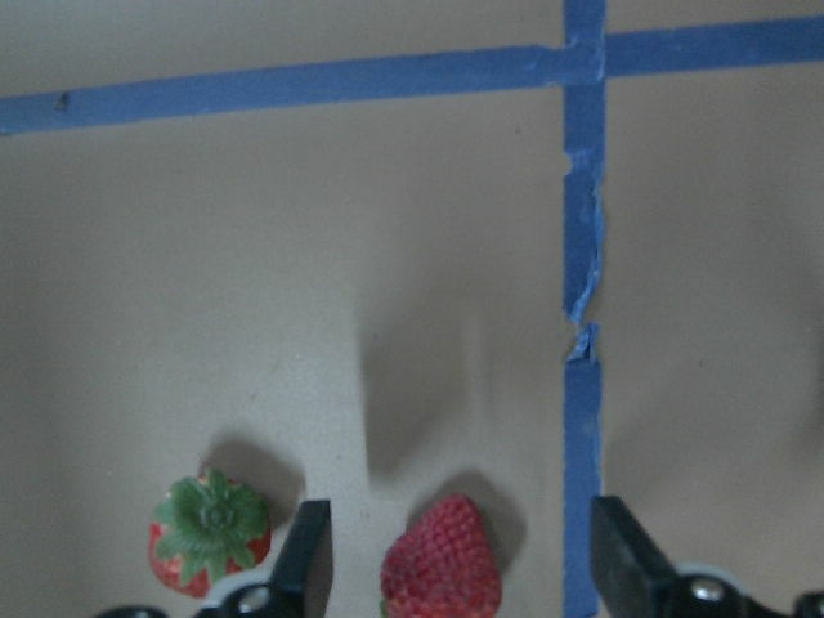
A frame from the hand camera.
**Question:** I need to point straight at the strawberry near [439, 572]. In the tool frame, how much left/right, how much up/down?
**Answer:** Left by 0.005 m, down by 0.022 m.

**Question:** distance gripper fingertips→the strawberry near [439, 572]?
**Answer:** 0.027 m.

